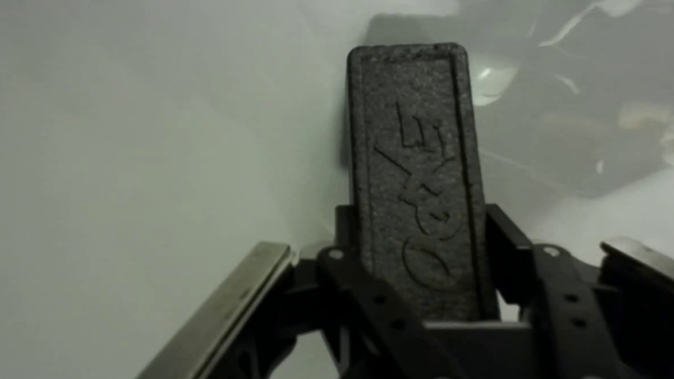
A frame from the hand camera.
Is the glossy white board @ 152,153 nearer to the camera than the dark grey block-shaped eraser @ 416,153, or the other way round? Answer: The dark grey block-shaped eraser.
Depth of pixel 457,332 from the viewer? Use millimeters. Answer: 95 millimeters.
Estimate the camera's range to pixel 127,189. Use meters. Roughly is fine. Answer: 0.24 meters.
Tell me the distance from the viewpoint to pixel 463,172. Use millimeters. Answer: 151 millimeters.
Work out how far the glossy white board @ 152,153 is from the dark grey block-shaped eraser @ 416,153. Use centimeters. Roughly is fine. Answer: 16 centimeters.
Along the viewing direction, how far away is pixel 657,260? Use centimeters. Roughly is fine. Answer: 12 centimeters.
